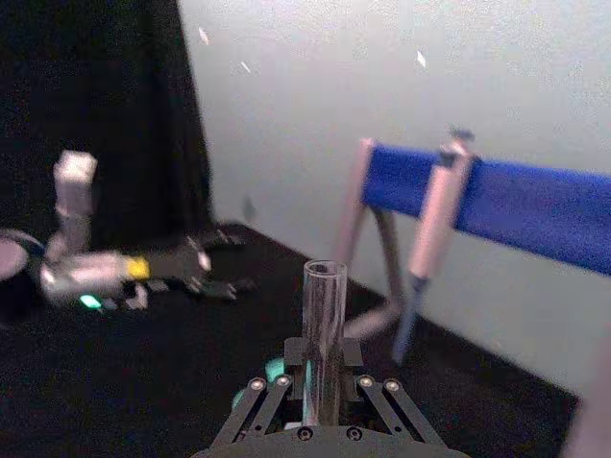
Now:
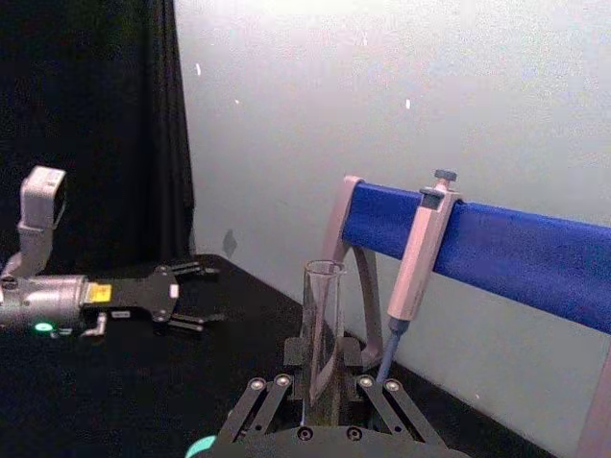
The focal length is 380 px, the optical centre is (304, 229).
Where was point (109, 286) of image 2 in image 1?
[144, 261]
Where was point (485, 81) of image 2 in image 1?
[502, 30]
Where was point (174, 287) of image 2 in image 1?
[205, 259]
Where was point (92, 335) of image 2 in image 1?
[135, 306]
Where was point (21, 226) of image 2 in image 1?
[58, 208]
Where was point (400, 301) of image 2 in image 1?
[419, 260]
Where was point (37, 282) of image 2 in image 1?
[79, 261]
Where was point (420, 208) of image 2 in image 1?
[438, 170]
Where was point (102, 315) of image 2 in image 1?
[139, 285]
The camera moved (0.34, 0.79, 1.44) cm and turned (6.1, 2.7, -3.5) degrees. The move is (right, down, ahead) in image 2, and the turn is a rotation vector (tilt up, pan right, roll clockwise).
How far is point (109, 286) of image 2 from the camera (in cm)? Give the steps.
Match in image 1: (144, 261)
Lens distortion: small
With the camera's turn undone = (144, 261) rotated by (-6.1, -2.7, 3.5) degrees = (117, 293)
Disparity in x = 117 − 109 = 8 px, too small to triangulate
Estimated depth ≈ 41.9 cm
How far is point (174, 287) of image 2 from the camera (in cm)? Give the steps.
Match in image 1: (205, 259)
Lens distortion: small
With the camera's turn undone = (205, 259) rotated by (-6.1, -2.7, 3.5) degrees = (181, 294)
Disparity in x = 181 − 174 = 7 px, too small to triangulate
Estimated depth ≈ 44.0 cm
